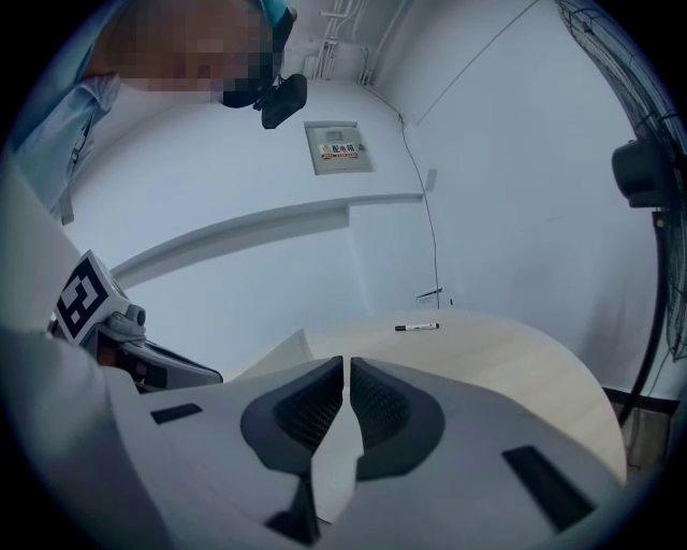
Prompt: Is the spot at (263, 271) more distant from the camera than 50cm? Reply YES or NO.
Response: YES.

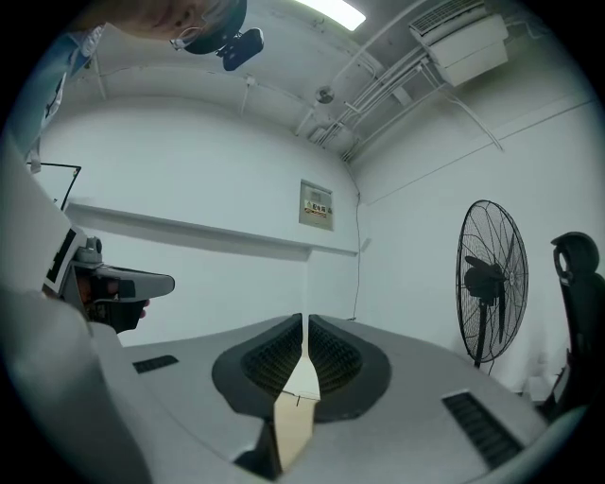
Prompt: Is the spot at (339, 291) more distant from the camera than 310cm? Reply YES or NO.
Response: NO.

